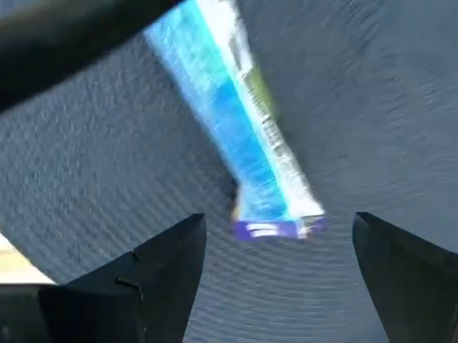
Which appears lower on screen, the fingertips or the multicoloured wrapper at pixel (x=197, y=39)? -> The fingertips
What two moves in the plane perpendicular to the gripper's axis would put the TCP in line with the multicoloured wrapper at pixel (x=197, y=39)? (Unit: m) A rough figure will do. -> Left: 0.03 m, up: 0.06 m
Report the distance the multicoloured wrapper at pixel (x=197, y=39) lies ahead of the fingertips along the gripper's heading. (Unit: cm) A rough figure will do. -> 3 cm
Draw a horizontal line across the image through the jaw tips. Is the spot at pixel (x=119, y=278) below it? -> Yes
